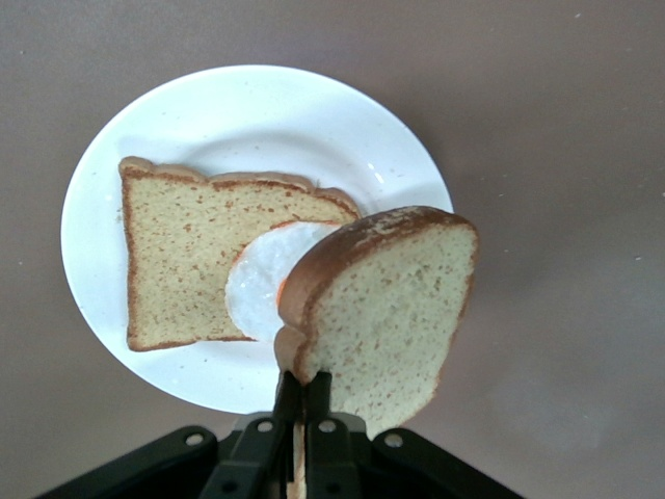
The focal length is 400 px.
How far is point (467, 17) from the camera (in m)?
0.218
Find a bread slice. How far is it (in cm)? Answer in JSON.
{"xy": [177, 250], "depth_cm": 22.0}
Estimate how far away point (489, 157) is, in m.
0.252
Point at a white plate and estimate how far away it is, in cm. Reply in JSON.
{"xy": [261, 115], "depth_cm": 20.8}
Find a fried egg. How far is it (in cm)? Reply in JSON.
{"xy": [261, 286], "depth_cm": 23.7}
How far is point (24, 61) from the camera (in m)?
0.207
